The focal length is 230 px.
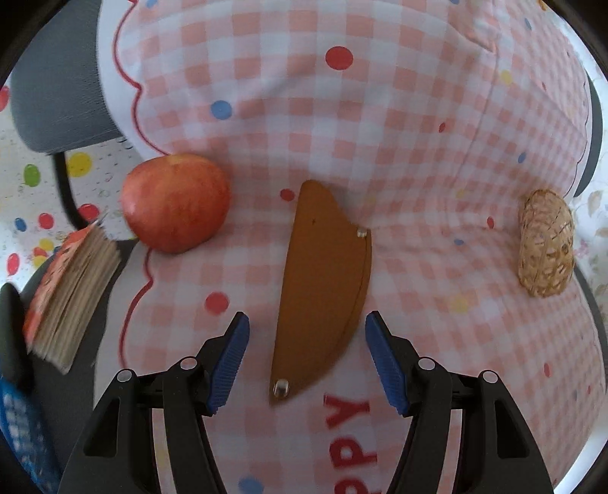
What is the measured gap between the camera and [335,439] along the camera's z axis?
8.4cm

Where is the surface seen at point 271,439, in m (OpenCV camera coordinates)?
(-0.016, 0.083, 0.084)

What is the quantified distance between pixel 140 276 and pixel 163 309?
0.113 feet

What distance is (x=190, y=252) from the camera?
148 millimetres

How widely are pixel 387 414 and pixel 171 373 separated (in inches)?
3.80

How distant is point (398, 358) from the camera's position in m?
0.077

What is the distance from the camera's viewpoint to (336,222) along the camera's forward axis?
0.494ft

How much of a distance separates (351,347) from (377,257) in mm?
68

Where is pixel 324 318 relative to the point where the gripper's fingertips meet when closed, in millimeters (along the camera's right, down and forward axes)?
(10, -4, -11)

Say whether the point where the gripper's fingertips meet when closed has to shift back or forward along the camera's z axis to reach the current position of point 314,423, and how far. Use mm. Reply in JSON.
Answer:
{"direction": "back", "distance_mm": 41}

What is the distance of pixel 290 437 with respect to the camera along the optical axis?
0.278ft

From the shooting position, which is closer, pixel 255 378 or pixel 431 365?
pixel 431 365

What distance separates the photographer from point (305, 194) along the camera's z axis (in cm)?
16.1

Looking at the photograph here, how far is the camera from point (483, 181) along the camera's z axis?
180mm

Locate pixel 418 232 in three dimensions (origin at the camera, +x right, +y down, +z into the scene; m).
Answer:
(0.103, -0.024, 0.196)

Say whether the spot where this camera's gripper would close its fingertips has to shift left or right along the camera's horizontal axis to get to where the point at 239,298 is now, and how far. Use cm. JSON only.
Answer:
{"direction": "left", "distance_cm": 3.8}

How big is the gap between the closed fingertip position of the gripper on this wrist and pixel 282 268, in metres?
0.036

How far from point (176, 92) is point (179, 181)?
5.9 cm

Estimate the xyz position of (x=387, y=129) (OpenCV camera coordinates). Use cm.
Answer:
(5.3, -8.5, 13.0)

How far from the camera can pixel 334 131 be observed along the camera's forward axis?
0.133m

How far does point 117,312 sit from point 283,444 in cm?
12.6

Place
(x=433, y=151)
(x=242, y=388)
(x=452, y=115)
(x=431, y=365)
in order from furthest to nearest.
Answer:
(x=433, y=151) → (x=452, y=115) → (x=242, y=388) → (x=431, y=365)

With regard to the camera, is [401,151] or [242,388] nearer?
[242,388]

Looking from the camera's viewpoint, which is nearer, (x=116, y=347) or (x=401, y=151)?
(x=116, y=347)

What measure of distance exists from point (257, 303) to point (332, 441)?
0.084 metres

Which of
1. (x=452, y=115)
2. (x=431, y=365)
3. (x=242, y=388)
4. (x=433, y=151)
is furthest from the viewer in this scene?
(x=433, y=151)

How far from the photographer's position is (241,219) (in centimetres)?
17.7
